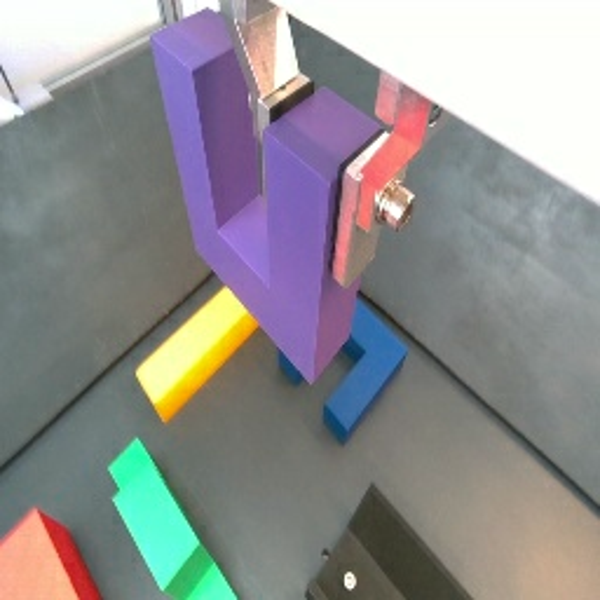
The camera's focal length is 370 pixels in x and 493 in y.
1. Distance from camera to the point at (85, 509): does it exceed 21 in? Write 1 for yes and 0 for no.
0
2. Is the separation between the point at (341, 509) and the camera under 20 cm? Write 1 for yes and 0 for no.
0
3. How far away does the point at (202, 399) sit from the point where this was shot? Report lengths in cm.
39.9 cm.
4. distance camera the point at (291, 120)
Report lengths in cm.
13.3 cm.
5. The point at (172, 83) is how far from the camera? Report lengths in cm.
16.4 cm.
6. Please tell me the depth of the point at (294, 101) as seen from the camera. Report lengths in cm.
13.7 cm.
